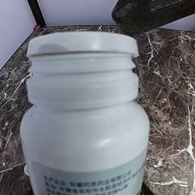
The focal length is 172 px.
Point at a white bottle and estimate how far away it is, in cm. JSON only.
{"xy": [84, 141], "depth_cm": 4.8}
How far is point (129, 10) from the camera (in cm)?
6.2
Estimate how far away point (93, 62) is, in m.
0.049
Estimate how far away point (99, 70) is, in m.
0.049
